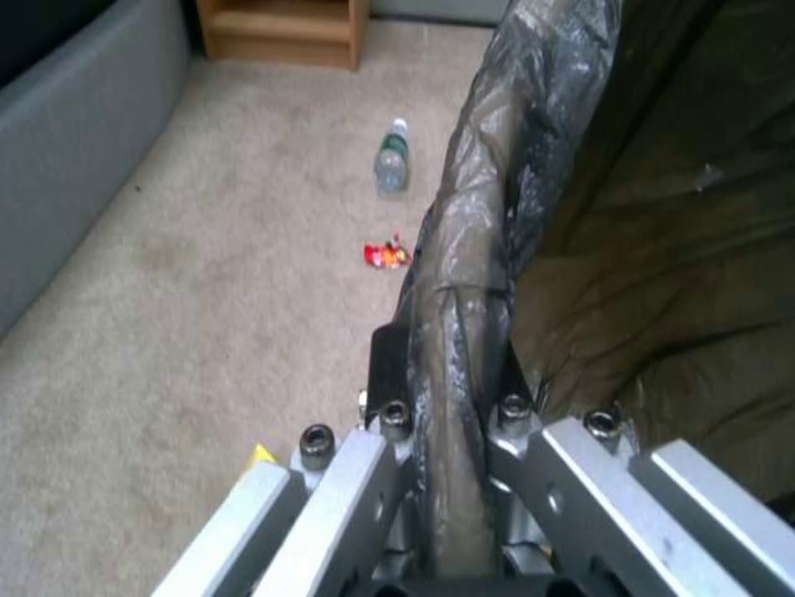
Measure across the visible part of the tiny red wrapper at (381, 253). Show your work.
Physical size ≈ 7.7 cm
Edges: (364, 258), (406, 248)
Size in the image = √((406 - 364)² + (258 - 248)²) = 43 px
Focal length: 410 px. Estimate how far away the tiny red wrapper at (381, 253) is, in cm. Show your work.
Depth = focal length × physical size / size in the image = 410 × 7.7 / 43 = 73.4 cm
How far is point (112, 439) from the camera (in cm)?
50.5
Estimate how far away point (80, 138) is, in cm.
67.0
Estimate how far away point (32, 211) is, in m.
0.597
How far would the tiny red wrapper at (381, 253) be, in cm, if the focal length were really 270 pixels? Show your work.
Depth = focal length × physical size / size in the image = 270 × 7.7 / 43 = 48.3 cm
